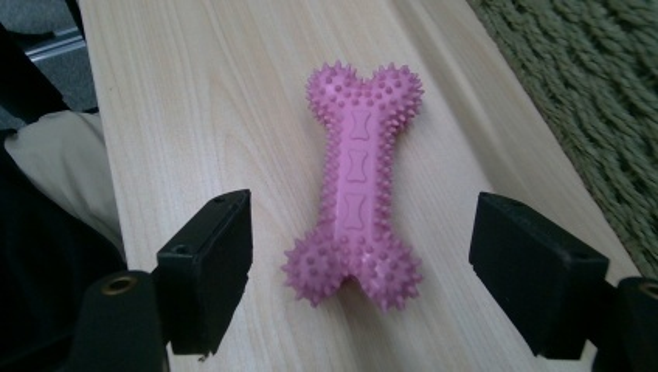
In three-dimensional space, how far apart are point (621, 31) and point (511, 149)? Use centimeters. Around 6.4 cm.
Estimate the camera's range to point (621, 31). Use centimeters. Around 13.1 cm.
Where along the depth axis is point (177, 334), counting from the camera? Use centimeters. Around 6.9 cm.
Does the gap between the lens and point (511, 149) exceed 27 cm? No.
Please give distance of point (261, 192) from point (230, 62). Use centimeters. Around 8.8 cm.
Let me know whether point (584, 130) is farther from the camera than 30 cm. No.
Point (638, 179) and point (230, 62): which of them is farther from the lens? Point (230, 62).
